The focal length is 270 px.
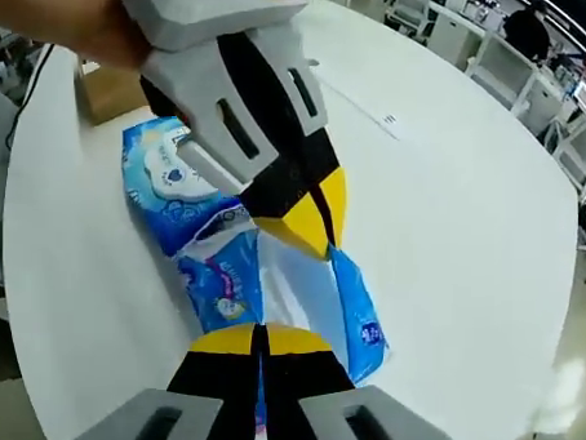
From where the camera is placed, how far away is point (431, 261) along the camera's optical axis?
10.98 inches

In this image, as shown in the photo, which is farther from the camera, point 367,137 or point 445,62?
point 445,62

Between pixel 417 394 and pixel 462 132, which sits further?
pixel 462 132

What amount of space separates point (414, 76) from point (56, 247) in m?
0.754

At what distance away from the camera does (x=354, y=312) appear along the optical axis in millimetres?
144

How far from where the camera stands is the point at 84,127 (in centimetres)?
31.4

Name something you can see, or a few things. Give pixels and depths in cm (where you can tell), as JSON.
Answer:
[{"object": "white round table", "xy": [466, 222], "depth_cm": 31.9}, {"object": "brown cardboard box", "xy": [111, 90], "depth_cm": 29.1}, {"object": "blue-and-white soft plastic pack", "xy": [221, 248]}]

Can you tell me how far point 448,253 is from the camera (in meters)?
0.288

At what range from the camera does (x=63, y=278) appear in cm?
20.0

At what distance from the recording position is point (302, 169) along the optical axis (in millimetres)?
125

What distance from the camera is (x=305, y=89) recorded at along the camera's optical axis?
120 millimetres

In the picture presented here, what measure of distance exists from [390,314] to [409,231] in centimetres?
10.3

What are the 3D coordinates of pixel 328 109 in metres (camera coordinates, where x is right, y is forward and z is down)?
(0.059, 0.400, -0.172)

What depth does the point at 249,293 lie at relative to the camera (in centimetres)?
13.6

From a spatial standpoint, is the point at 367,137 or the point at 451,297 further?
the point at 367,137

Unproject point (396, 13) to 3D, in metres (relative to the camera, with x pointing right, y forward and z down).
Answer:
(1.308, 2.325, -2.352)

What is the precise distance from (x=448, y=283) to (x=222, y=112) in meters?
0.290

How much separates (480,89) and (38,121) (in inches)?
45.09
